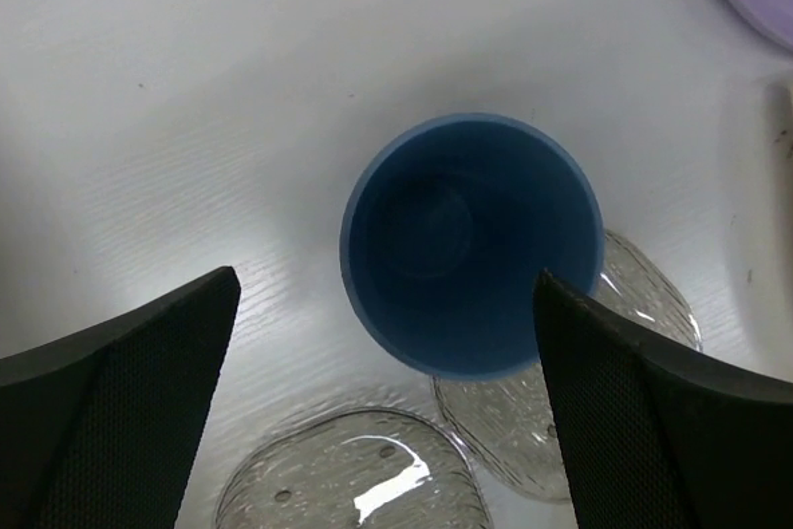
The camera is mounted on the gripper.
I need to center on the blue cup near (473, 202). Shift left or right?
Right

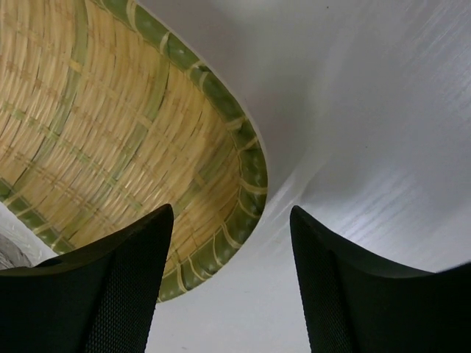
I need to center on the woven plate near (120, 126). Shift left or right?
Left

